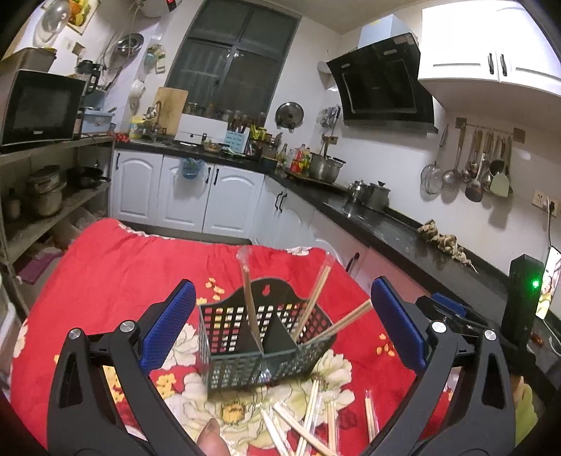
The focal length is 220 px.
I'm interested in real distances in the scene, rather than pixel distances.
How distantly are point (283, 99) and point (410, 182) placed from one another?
158.8 cm

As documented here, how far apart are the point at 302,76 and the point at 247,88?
61.6cm

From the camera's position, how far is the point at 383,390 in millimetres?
272

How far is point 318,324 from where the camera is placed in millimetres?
298

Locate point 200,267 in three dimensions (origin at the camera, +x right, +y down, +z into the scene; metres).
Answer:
(-0.192, 0.107, 0.490)

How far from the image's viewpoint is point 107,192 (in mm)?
1258

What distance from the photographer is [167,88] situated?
1578 millimetres

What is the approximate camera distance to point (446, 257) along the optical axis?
25.60 inches

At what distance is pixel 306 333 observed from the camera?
31.6 cm

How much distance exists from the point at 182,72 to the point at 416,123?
2.221m

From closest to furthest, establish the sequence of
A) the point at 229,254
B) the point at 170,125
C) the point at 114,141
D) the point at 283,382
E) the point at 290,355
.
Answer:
1. the point at 290,355
2. the point at 283,382
3. the point at 229,254
4. the point at 114,141
5. the point at 170,125

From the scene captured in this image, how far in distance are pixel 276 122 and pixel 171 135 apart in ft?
3.549

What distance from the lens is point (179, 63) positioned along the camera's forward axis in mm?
1638

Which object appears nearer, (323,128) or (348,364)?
(348,364)

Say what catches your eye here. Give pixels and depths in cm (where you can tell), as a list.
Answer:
- dark perforated utensil caddy [268,347]
- black kitchen counter [386,228]
- red flowered cloth [105,267]: 35.4 cm

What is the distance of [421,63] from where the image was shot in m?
0.665

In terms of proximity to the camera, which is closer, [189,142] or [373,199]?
[373,199]

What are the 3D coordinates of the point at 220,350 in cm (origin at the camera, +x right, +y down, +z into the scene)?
(-9.2, 19.4, 28.1)
